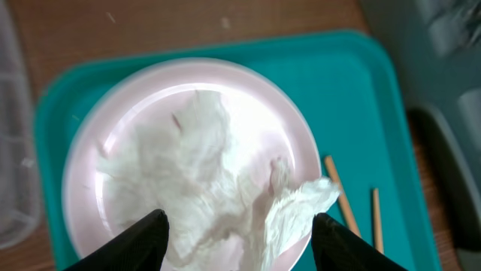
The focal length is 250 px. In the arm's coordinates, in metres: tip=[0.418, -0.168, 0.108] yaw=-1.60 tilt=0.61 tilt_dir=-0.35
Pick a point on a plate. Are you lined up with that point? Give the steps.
Plate: at (143, 101)
Going straight down, the gripper lands at: (212, 192)
Error right in the picture ≈ -0.054 m
Error up in the picture ≈ 0.068 m
Picture right, in the arm's axes = (cos(yaw), sin(yaw)) = (cos(-1.60), sin(-1.60)) = (-0.029, -1.000)
Picture up, in the arm's axes = (-sin(yaw), cos(yaw)) = (1.000, -0.029)
Move = error right * picture right + error up * picture up = -0.054 * (-0.029, -1.000) + 0.068 * (1.000, -0.029) = (0.070, 0.052) m
New position = tip + move = (0.418, -0.168) + (0.070, 0.052) = (0.488, -0.116) m
Distance to move = sqrt(0.070^2 + 0.052^2) = 0.087 m
Lined up (within 0.02 m)? 0.087 >= 0.02, so no
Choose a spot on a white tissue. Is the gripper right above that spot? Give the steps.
White tissue: at (167, 173)
Going straight down, the gripper lands at: (212, 192)
Error right in the picture ≈ -0.034 m
Error up in the picture ≈ 0.016 m
Picture right, in the arm's axes = (cos(yaw), sin(yaw)) = (cos(-1.60), sin(-1.60)) = (-0.029, -1.000)
Picture up, in the arm's axes = (-sin(yaw), cos(yaw)) = (1.000, -0.029)
Move = error right * picture right + error up * picture up = -0.034 * (-0.029, -1.000) + 0.016 * (1.000, -0.029) = (0.017, 0.034) m
New position = tip + move = (0.418, -0.168) + (0.017, 0.034) = (0.435, -0.134) m
Distance to move = sqrt(0.017^2 + 0.034^2) = 0.038 m
Lined up (within 0.02 m)? 0.038 >= 0.02, so no
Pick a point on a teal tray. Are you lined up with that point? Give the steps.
Teal tray: at (331, 70)
Going straight down, the gripper lands at: (212, 192)
Error right in the picture ≈ 0.113 m
Error up in the picture ≈ 0.115 m
Picture right, in the arm's axes = (cos(yaw), sin(yaw)) = (cos(-1.60), sin(-1.60)) = (-0.029, -1.000)
Picture up, in the arm's axes = (-sin(yaw), cos(yaw)) = (1.000, -0.029)
Move = error right * picture right + error up * picture up = 0.113 * (-0.029, -1.000) + 0.115 * (1.000, -0.029) = (0.112, -0.116) m
New position = tip + move = (0.418, -0.168) + (0.112, -0.116) = (0.530, -0.284) m
Distance to move = sqrt(0.112^2 + (-0.116)^2) = 0.161 m
Lined up (within 0.02 m)? 0.161 >= 0.02, so no
